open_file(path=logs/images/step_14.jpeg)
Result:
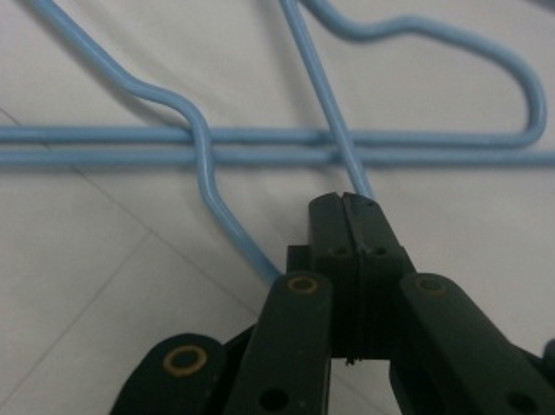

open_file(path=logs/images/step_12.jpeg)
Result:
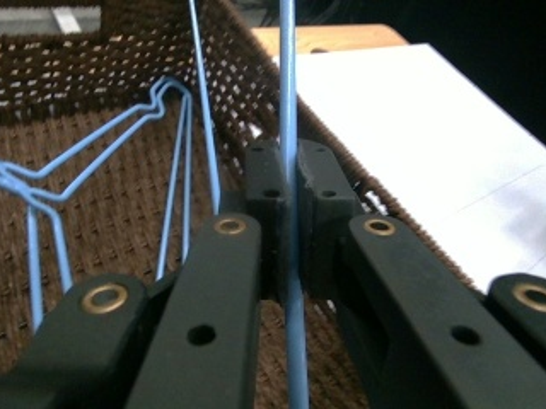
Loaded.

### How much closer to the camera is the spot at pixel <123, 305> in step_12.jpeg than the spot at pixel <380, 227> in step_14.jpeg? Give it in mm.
22 millimetres

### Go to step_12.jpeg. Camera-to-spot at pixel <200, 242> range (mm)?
73 millimetres

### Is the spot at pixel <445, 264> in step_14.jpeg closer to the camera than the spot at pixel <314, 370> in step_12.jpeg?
Yep

